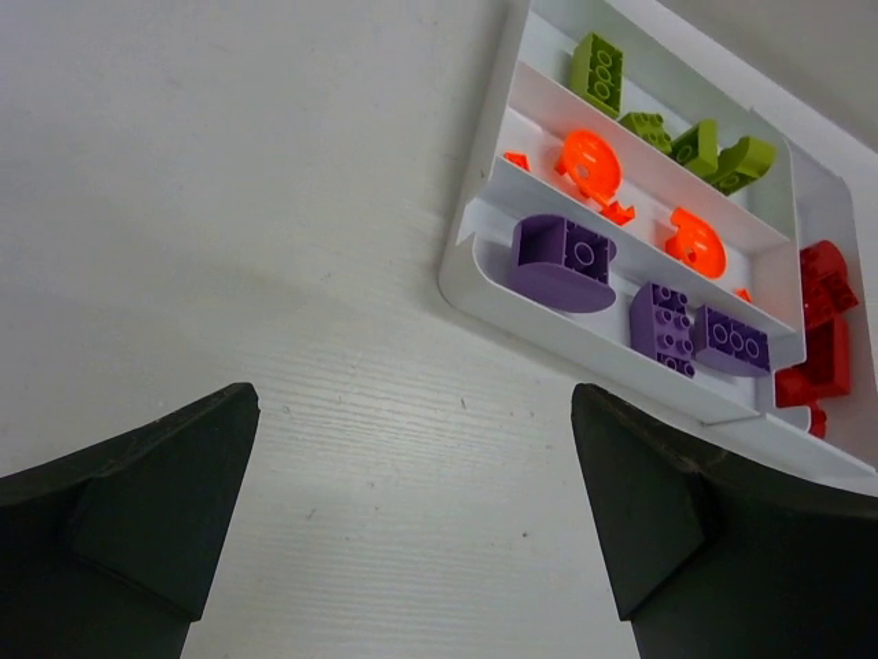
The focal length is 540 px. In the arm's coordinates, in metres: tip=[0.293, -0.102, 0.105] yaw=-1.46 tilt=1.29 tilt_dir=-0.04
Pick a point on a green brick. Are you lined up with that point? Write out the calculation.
Green brick: pixel (596, 69)
Spot straight below the gripper: (322, 449)
Offset right in the picture: about 0.164 m
Offset up in the picture: about 0.269 m
Picture right, in the arm's axes = (cos(yaw), sin(yaw)) = (cos(-1.46), sin(-1.46)) = (0.111, -0.994)
Picture up, in the arm's axes = (-sin(yaw), cos(yaw)) = (0.994, 0.111)
Move = offset right * picture right + offset up * picture up = 0.164 * (0.111, -0.994) + 0.269 * (0.994, 0.111) = (0.286, -0.133) m
New position = tip + move = (0.293, -0.102) + (0.286, -0.133) = (0.579, -0.235) m
Distance to move = sqrt(0.286^2 + (-0.133)^2) = 0.315 m
Lined up (within 0.02 m)? 0.315 >= 0.02, so no
